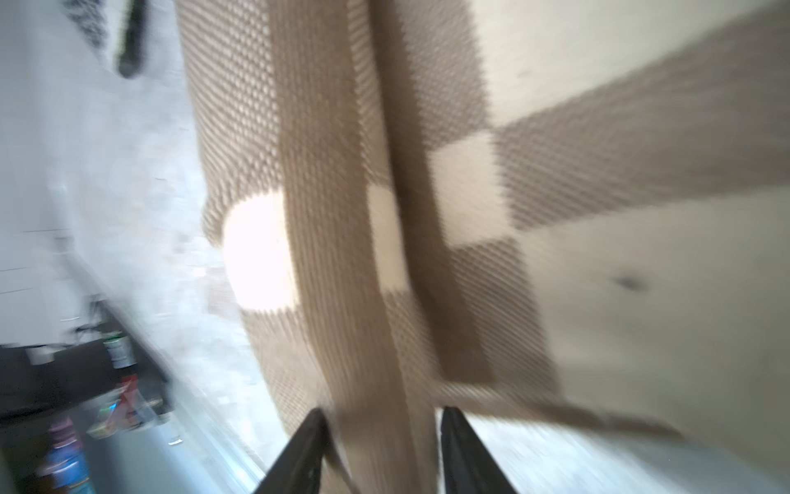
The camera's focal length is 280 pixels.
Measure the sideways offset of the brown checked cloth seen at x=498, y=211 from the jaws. right: 3.9 centimeters
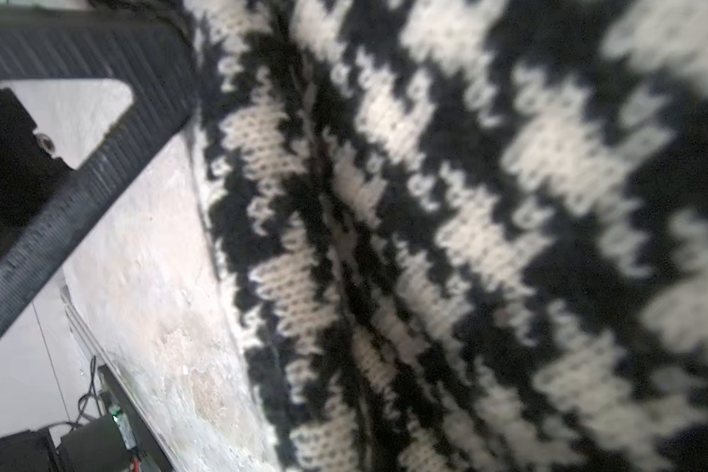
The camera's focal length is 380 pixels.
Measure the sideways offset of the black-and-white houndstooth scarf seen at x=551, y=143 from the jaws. right: 3.2 centimeters
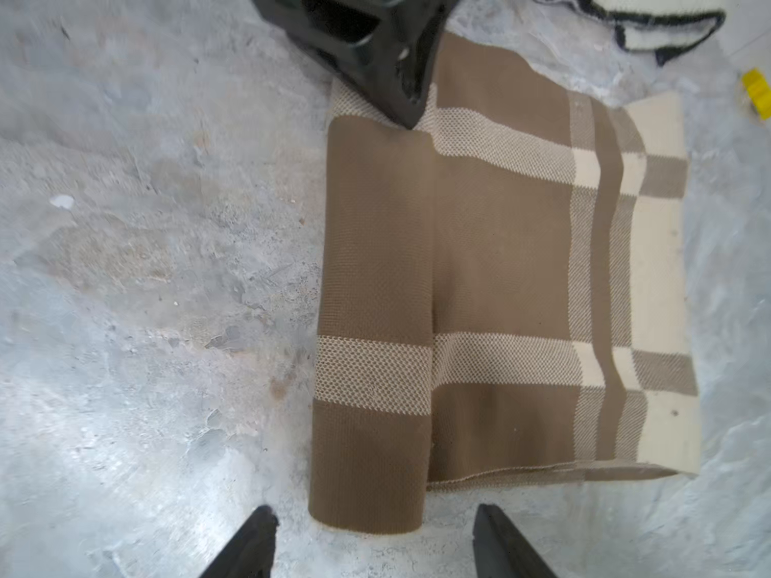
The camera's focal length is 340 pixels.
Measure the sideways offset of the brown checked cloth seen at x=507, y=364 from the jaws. right: 8.9 centimeters
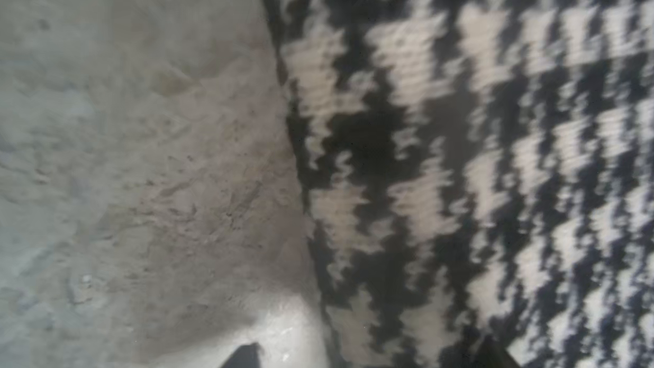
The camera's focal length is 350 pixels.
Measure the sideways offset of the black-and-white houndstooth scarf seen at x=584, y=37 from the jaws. right: 5.7 centimeters
